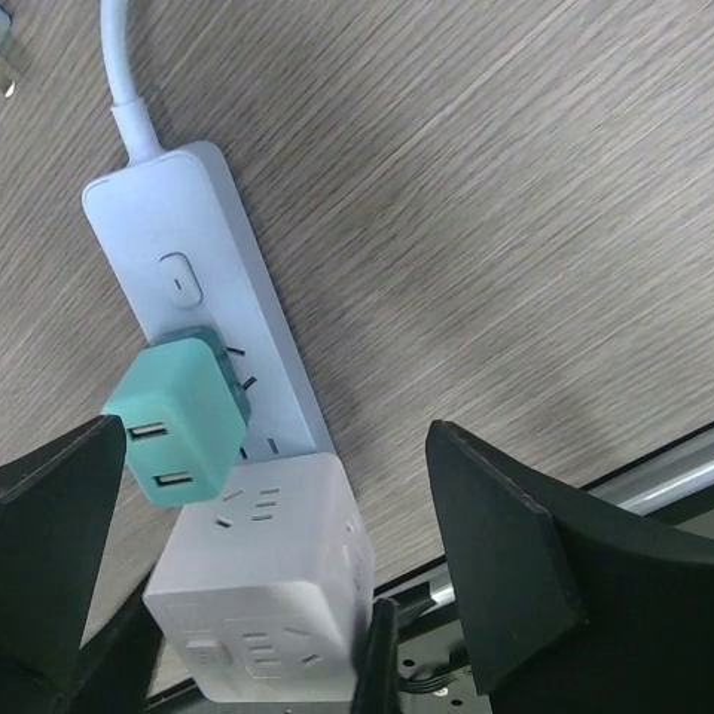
### Is the teal plug hovering to the left of the claw? Answer in JSON.
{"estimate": true}

### In which horizontal direction in the image must the power strip be moved to line up with the gripper? Answer in JSON.
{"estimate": "right"}

### With respect to the image's vertical axis, is the power strip displaced down or up from the teal plug? Answer in JSON.
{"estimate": "up"}

### Measured directly from the gripper's fingertips, is the white cube adapter more than 0.03 metres away? Answer in JSON.
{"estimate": true}

